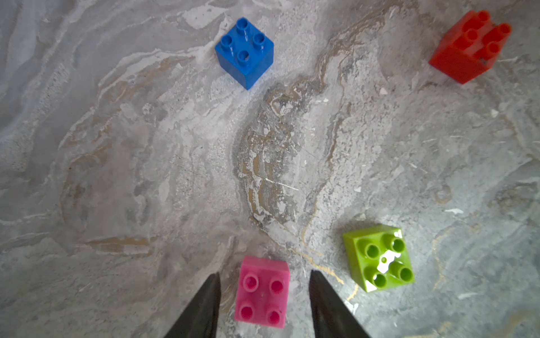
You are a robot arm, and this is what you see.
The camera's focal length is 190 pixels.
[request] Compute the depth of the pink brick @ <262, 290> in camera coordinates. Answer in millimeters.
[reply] It's about 118 millimeters away.
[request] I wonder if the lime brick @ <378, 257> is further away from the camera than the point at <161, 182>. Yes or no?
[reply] No.
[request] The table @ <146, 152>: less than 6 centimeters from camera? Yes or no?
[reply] No.
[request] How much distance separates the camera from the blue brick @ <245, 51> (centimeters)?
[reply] Depth: 13.2 centimeters.
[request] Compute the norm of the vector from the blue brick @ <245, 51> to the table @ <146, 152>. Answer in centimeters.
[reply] Somewhere around 10.3 centimeters.
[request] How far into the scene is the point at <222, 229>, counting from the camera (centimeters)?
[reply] Somewhere near 14.1 centimeters.
